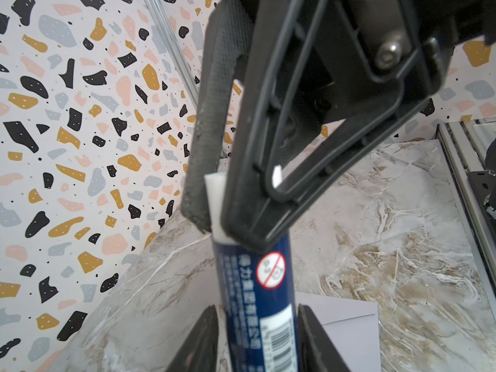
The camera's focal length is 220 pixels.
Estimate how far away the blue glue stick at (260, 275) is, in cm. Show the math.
True span ≈ 2.3 cm
Edge pixels: (218, 281), (292, 272)
Apparent span = sqrt((292 - 218)^2 + (281 - 272)^2) = 75 px
Depth = focal length * true span / apparent span = 220 * 2.3 / 75 = 6.7 cm
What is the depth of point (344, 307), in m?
0.339
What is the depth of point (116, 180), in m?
0.567
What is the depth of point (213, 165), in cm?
7.5
